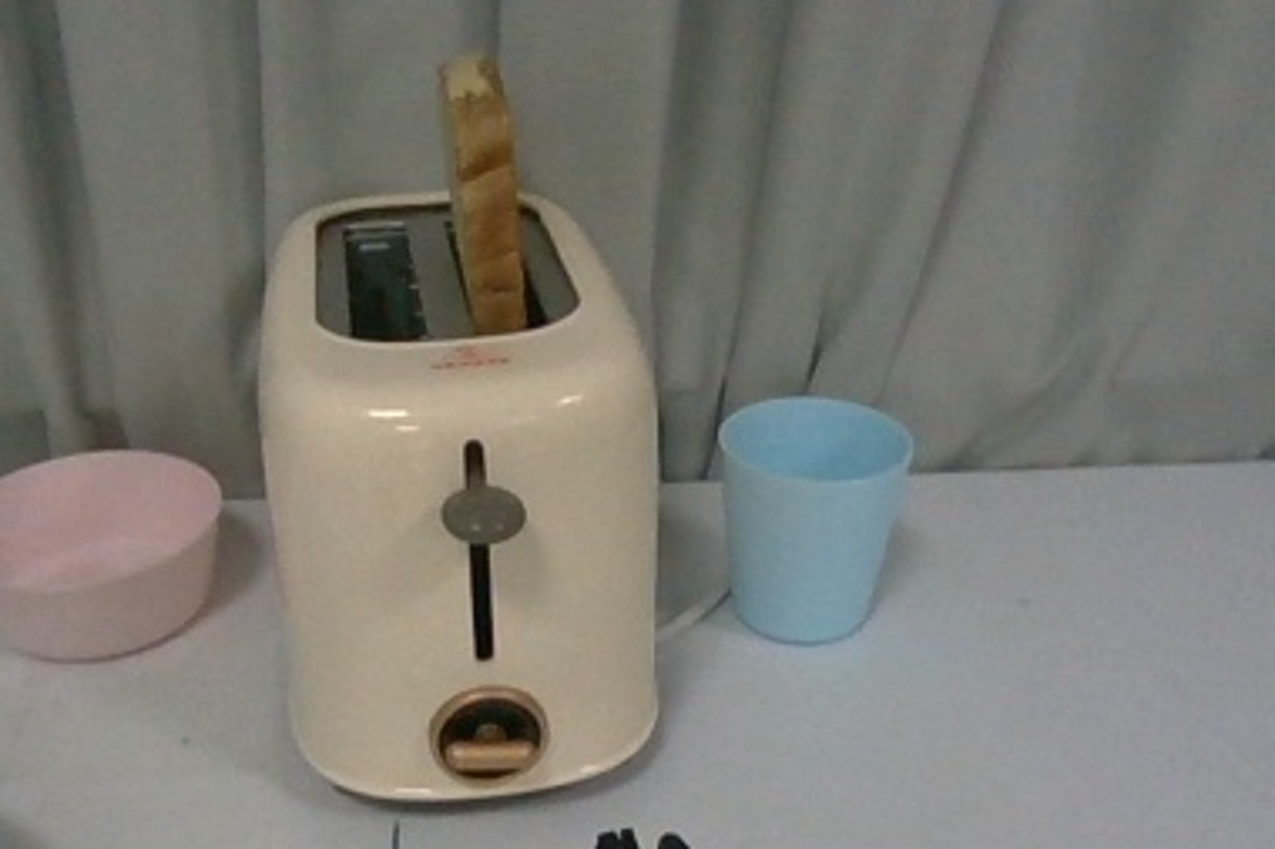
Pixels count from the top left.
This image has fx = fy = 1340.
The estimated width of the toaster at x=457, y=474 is 12cm.
